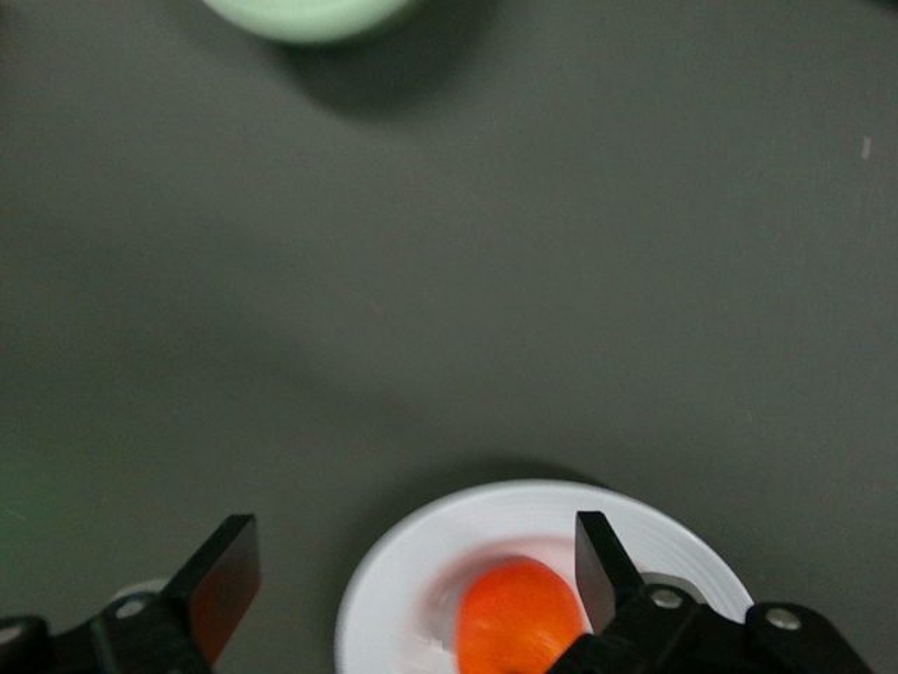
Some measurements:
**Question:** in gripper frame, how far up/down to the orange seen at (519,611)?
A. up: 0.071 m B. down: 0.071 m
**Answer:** B

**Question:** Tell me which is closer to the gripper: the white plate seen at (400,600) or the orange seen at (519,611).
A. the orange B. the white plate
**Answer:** A

